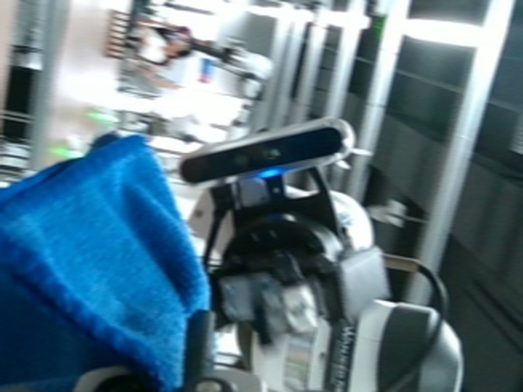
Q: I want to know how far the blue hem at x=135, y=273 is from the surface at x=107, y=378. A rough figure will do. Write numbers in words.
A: Seven centimetres.
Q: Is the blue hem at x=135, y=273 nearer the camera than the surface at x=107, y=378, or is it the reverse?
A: The surface at x=107, y=378.
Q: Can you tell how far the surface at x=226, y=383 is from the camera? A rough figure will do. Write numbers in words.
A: Thirteen centimetres.
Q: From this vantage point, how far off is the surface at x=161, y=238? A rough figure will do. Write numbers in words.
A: Twenty centimetres.
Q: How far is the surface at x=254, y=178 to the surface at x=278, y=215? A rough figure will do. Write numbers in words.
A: Three centimetres.
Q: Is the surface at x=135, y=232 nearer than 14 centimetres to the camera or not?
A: No.
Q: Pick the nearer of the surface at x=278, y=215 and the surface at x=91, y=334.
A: The surface at x=91, y=334.
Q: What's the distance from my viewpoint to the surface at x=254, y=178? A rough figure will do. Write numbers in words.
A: Thirty-four centimetres.
